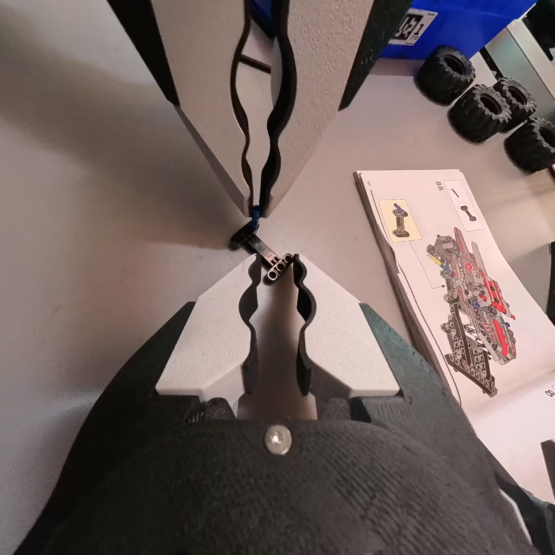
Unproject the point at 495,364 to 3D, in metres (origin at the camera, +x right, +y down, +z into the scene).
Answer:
(0.155, 0.062, 0.165)

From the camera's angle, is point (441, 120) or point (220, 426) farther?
point (441, 120)

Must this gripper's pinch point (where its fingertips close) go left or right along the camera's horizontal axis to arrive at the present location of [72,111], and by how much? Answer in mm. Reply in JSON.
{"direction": "left", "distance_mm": 133}

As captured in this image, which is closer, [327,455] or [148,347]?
[327,455]

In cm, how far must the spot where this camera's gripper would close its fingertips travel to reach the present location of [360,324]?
8.1

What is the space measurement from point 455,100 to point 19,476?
1.544ft

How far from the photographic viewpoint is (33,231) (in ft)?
0.416

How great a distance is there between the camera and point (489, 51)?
335 millimetres

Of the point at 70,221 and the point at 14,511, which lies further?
the point at 70,221

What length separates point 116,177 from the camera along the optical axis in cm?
14.7

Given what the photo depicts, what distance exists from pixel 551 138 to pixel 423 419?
393mm

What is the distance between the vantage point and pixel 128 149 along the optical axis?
0.154m

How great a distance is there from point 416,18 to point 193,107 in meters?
0.292

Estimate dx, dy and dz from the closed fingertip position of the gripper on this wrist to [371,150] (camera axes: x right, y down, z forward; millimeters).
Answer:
(86, -102, 61)

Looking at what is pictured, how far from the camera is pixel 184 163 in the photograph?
0.532 ft

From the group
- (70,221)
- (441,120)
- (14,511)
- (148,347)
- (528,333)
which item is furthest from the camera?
(441,120)

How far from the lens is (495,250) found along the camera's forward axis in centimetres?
21.5

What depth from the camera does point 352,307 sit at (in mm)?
92

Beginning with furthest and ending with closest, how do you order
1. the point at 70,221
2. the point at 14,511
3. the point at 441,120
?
the point at 441,120, the point at 70,221, the point at 14,511

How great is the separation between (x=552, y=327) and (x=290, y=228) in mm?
229

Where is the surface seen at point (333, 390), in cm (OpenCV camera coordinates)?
(1.6, 3.3, 6.7)

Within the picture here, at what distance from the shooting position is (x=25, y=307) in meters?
0.117

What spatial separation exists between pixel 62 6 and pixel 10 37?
0.158 ft

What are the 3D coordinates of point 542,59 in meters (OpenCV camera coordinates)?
(0.428, -0.353, 0.377)

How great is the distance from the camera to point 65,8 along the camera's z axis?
17.2 cm

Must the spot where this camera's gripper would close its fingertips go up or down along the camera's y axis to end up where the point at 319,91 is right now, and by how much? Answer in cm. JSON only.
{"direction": "up", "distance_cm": 5.2}

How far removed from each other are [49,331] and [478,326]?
0.271 meters
